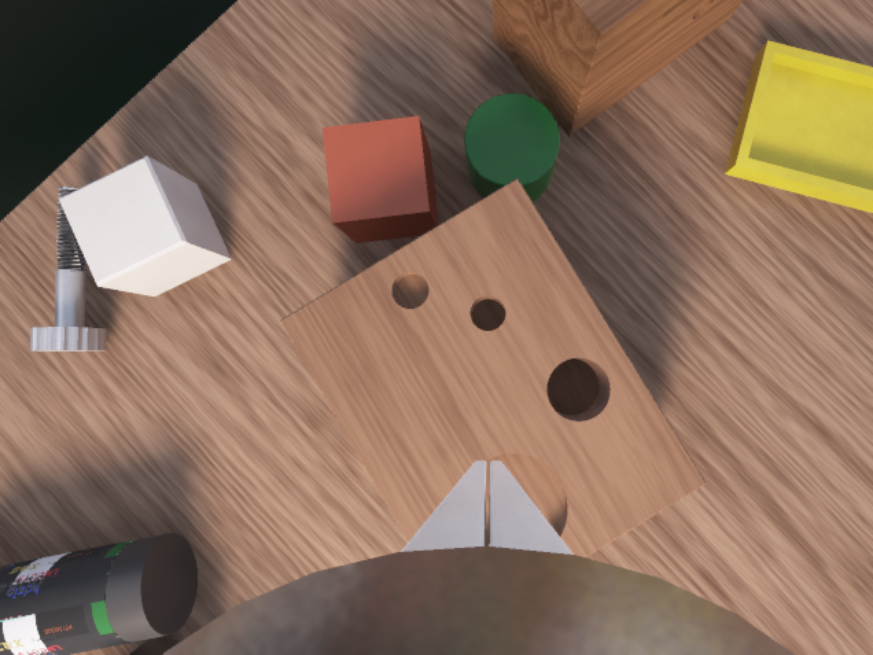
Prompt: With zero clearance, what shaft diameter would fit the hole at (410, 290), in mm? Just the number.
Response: 14

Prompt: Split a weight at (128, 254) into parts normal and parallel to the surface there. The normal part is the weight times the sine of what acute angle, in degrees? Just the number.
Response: 90

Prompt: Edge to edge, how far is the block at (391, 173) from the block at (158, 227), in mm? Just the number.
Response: 63

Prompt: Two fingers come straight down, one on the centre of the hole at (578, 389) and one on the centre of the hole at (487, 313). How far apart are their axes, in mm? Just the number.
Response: 43

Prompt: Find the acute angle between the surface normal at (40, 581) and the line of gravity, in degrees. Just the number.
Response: 45

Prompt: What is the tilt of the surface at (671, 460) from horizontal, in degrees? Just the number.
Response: 0

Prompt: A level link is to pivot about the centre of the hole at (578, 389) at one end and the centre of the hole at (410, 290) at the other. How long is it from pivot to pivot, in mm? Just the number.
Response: 72

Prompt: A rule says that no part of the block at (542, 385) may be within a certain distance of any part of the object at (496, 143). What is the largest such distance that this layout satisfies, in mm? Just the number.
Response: 7

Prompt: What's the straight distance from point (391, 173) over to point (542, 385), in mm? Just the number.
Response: 112

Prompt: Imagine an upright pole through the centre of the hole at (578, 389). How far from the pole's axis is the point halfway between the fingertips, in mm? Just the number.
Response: 37

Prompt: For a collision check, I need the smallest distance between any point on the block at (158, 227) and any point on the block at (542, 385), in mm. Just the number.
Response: 63

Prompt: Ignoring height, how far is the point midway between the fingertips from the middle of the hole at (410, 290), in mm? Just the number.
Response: 64

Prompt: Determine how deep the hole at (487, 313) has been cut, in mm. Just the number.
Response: 11

